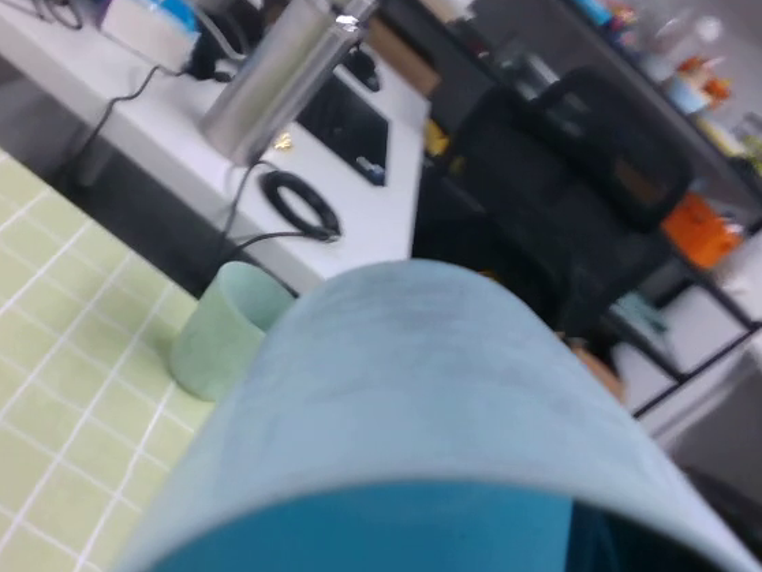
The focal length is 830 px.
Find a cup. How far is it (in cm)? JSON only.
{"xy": [245, 302], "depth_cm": 69.2}
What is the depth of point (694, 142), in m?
3.808
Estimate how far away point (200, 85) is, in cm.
125.9
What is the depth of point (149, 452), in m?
0.587
